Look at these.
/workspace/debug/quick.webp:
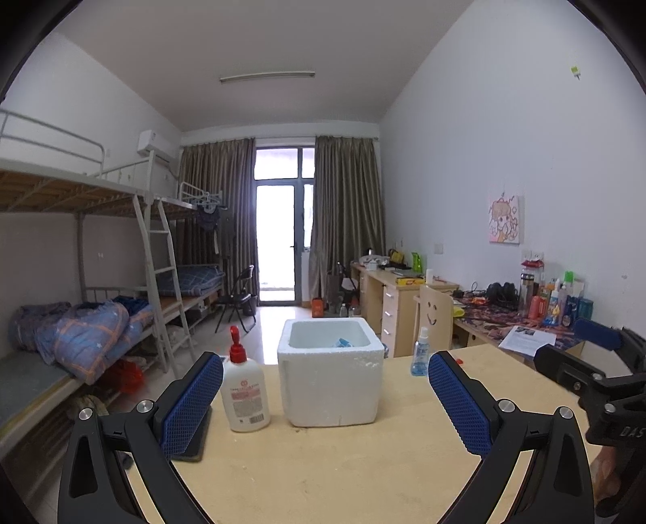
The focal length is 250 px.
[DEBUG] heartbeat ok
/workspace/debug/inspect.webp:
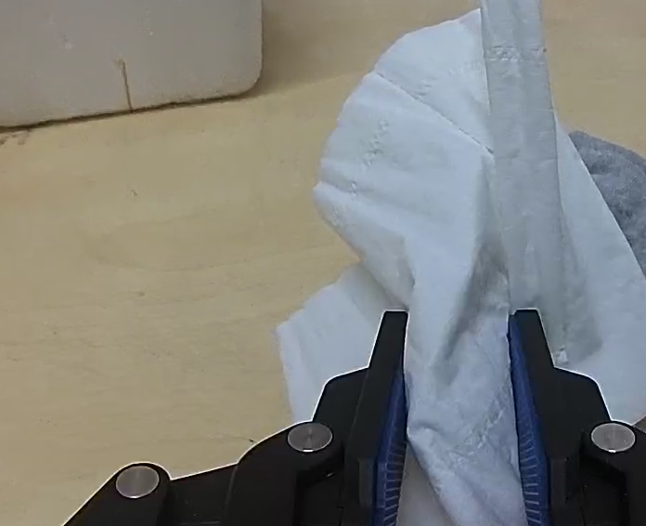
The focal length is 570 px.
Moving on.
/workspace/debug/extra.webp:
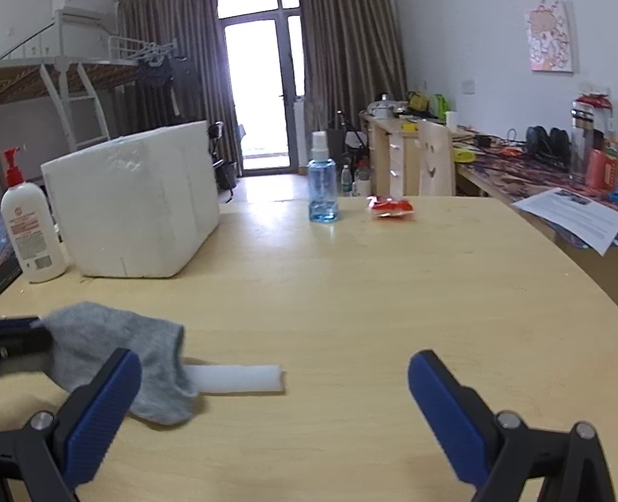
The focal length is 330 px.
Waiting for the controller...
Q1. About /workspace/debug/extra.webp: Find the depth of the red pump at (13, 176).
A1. 28.1 centimetres.

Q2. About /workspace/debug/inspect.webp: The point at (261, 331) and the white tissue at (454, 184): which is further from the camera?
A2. The point at (261, 331).

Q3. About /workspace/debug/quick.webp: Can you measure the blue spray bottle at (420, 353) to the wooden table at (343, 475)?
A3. 36.5 centimetres.

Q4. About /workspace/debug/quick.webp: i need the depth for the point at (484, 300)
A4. 119.5 centimetres.

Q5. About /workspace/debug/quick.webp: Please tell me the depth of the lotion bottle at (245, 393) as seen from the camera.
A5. 35.9 centimetres.

